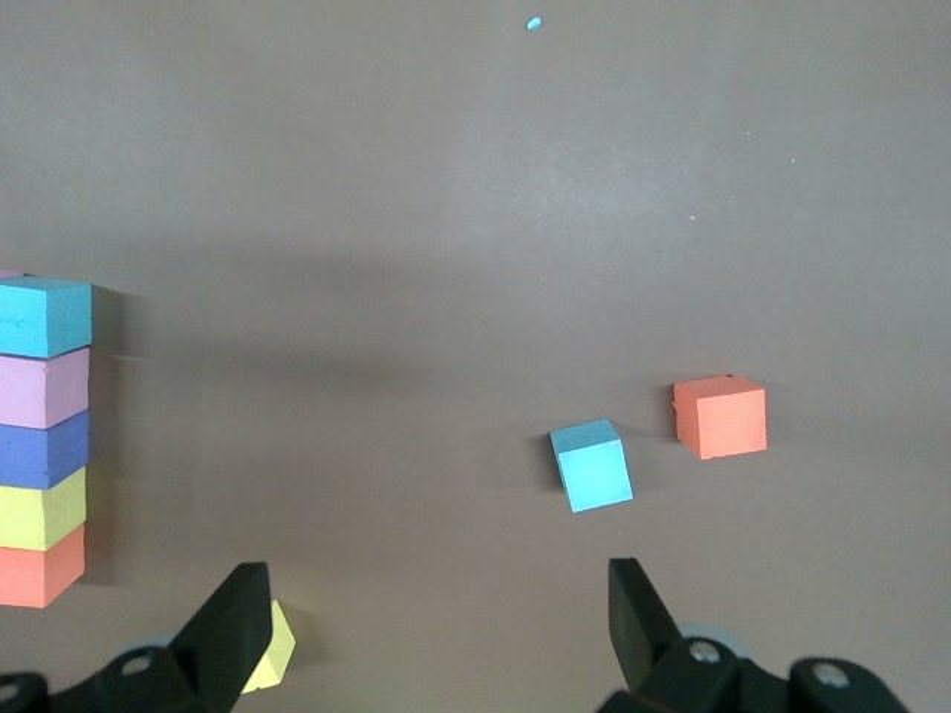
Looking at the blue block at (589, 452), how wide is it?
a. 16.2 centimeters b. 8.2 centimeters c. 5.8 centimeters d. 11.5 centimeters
c
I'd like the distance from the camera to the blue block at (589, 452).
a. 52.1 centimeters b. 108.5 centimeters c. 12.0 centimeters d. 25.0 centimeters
a
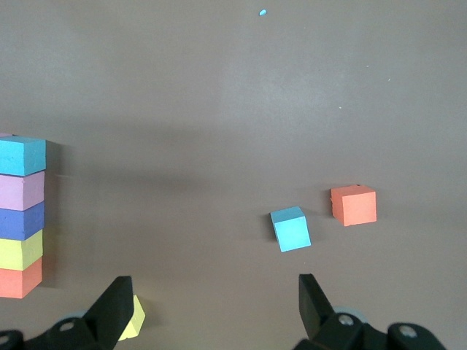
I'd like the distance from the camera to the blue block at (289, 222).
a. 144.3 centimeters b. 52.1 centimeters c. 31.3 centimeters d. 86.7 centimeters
b
